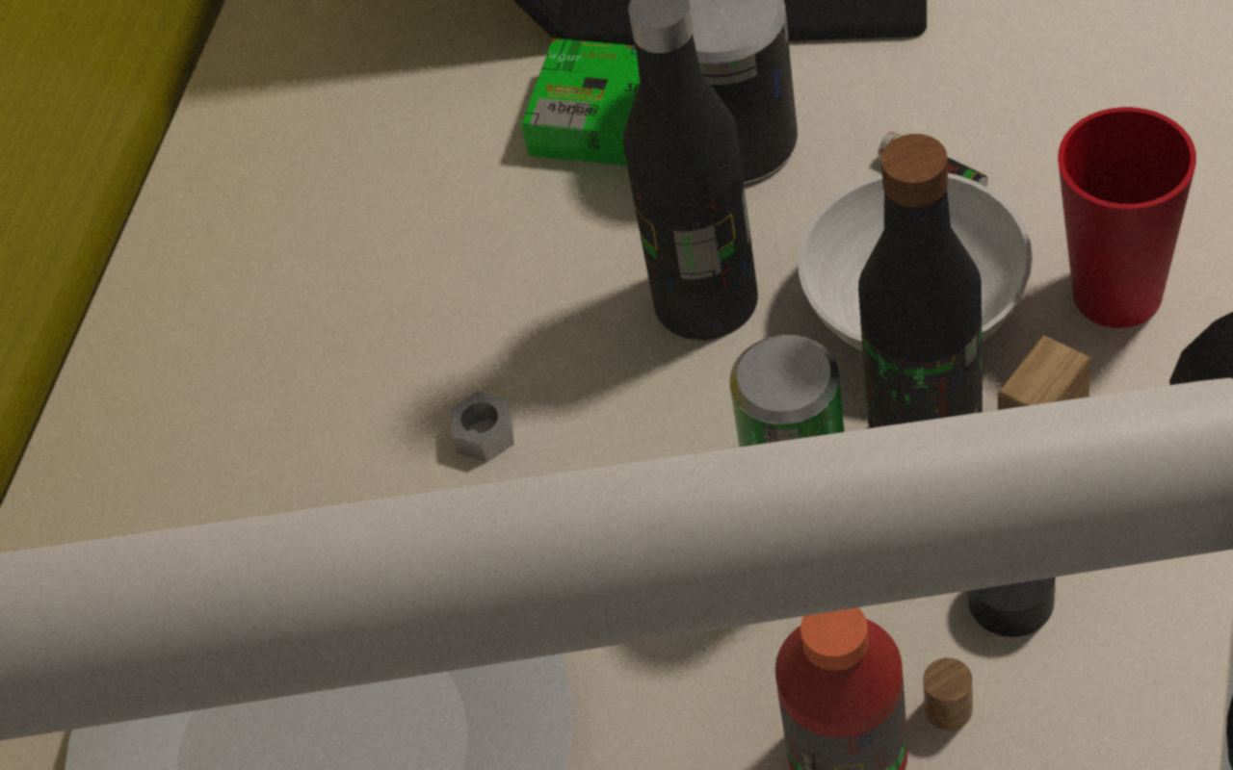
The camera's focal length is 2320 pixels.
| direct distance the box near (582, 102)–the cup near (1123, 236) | 351 millimetres |
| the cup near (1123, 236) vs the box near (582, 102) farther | the box |
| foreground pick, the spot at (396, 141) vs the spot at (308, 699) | the spot at (308, 699) |
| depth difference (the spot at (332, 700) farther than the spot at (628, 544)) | 488 millimetres |
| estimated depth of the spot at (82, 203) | 1383 millimetres |
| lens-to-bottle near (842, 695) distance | 1052 millimetres |
